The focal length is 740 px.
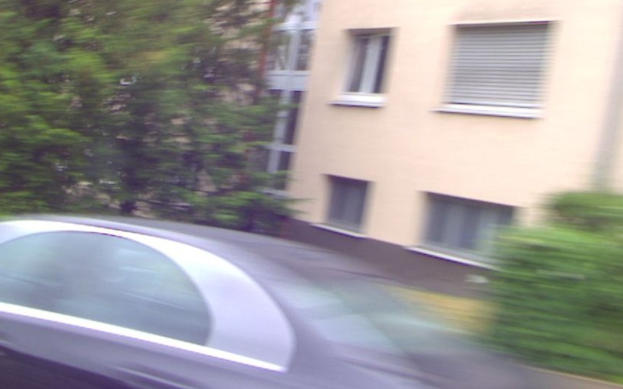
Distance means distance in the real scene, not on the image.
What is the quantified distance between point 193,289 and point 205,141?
326 inches

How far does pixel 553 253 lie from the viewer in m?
5.73

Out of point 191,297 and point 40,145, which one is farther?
point 40,145

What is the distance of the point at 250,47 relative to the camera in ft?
44.6

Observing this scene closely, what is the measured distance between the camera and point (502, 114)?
12.0 m

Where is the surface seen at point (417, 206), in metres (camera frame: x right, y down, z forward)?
(1.82, 0.20, 13.00)

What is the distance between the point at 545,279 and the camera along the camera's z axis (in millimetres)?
5703

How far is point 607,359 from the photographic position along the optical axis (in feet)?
18.4

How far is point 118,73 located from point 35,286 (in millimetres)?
7428

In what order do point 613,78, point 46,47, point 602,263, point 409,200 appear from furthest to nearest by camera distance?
1. point 409,200
2. point 613,78
3. point 46,47
4. point 602,263

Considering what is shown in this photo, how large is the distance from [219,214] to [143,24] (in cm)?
338

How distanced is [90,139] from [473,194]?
606cm

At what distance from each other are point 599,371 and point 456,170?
7.16 meters

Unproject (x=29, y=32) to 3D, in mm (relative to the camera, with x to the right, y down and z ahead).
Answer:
(-3743, -2071, 9667)

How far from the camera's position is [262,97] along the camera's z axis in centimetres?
1391

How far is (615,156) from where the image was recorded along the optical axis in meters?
10.7

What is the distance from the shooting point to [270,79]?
16480 millimetres

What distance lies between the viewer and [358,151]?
14098 mm

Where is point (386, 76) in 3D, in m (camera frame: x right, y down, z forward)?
(1.63, -2.49, 16.55)

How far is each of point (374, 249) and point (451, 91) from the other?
299 centimetres

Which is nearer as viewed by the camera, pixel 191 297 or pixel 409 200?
pixel 191 297

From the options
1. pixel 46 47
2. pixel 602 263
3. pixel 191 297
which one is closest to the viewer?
pixel 191 297

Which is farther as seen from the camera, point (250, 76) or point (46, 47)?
point (250, 76)
